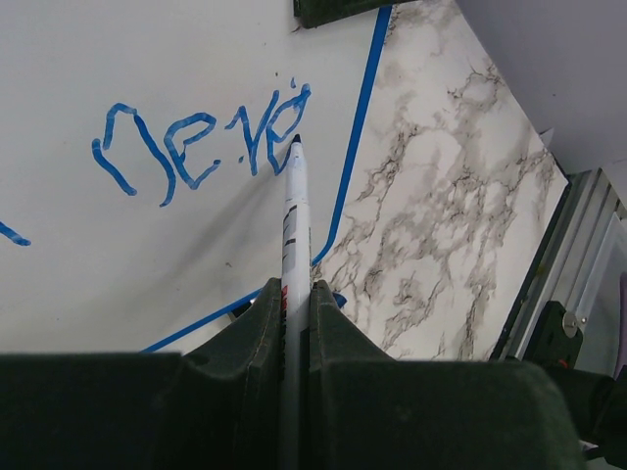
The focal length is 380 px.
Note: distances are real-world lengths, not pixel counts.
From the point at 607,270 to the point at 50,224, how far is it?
1.988 feet

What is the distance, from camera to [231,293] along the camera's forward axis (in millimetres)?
208

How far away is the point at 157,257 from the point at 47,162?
5.9 cm

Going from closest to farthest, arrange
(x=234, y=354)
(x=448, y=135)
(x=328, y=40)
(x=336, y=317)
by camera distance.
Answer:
1. (x=234, y=354)
2. (x=336, y=317)
3. (x=328, y=40)
4. (x=448, y=135)

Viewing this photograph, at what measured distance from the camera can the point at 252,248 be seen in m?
0.190

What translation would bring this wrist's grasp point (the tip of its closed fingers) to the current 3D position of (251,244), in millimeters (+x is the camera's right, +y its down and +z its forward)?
(-25, -16, 38)

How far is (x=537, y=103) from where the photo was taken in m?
0.484

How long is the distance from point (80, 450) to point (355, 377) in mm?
23

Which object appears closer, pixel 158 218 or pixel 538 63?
pixel 158 218

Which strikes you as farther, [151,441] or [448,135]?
[448,135]

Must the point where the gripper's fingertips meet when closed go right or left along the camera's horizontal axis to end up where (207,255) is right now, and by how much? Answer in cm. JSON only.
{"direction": "left", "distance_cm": 4.2}

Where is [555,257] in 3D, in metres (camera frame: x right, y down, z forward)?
(0.284, 0.021, 0.450)

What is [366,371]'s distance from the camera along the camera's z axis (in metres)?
0.034

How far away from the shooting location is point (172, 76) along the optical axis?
105 millimetres

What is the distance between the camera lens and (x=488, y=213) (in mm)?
389

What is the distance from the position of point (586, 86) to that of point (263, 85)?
0.475 metres

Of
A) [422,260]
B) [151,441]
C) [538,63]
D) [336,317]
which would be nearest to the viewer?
[151,441]

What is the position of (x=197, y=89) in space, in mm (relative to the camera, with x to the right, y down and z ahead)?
(-35, -44, 112)

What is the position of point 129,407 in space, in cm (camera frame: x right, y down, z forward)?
(-1.6, 1.4, 3.2)

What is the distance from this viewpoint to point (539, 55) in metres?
0.442

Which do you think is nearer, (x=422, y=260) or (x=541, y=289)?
(x=422, y=260)

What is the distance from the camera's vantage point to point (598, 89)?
17.13 inches

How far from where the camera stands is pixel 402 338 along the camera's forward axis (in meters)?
0.316

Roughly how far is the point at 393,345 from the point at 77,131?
27.0 centimetres

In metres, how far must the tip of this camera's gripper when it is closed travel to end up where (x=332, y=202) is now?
0.071

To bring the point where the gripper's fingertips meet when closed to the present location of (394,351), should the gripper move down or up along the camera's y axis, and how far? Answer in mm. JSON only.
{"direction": "down", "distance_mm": 72}

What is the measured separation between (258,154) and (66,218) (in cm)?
6.7
